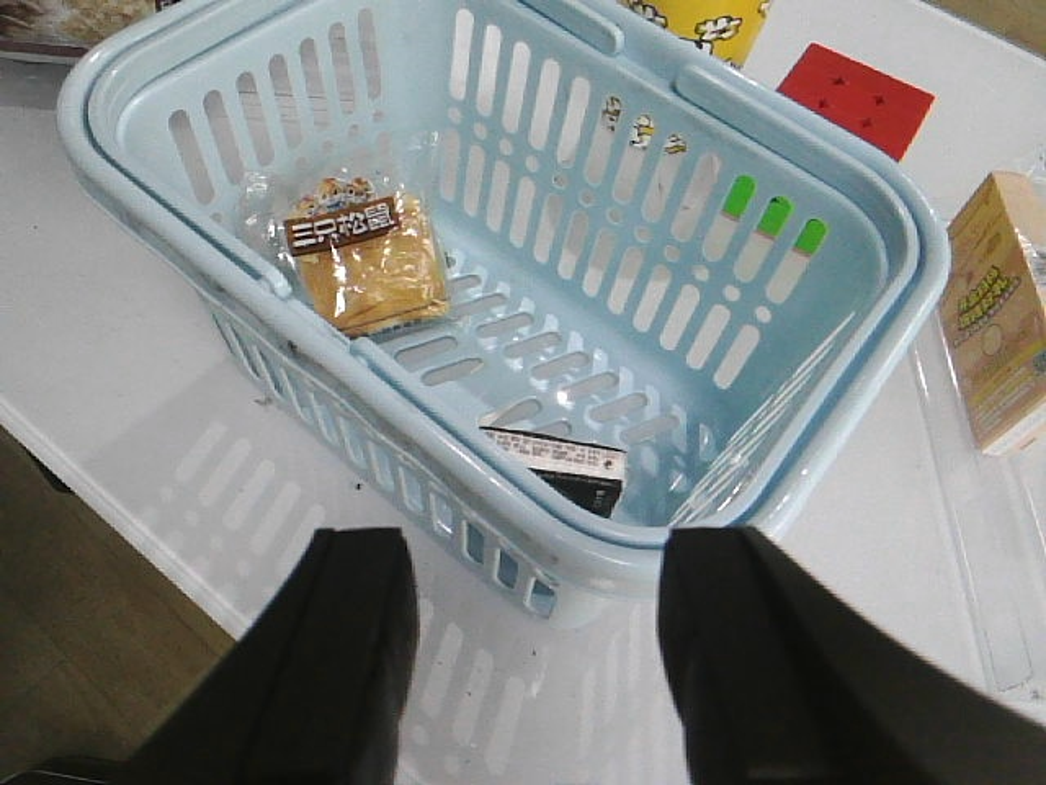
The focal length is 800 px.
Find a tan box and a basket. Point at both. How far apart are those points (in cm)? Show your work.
Tan box: pixel (992, 306), depth ≈ 48.1 cm
Basket: pixel (695, 273), depth ≈ 42.2 cm
Gap in the image plane ≈ 18.9 cm
Depth gap = 48.1 − 42.2 = 5.9 cm
Distance = √(gap in the image plane² + depth gap²) = √(18.9² + 5.9²) = 19.8 cm
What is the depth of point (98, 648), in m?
1.104
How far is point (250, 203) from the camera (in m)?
0.415
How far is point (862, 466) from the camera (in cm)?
47.5
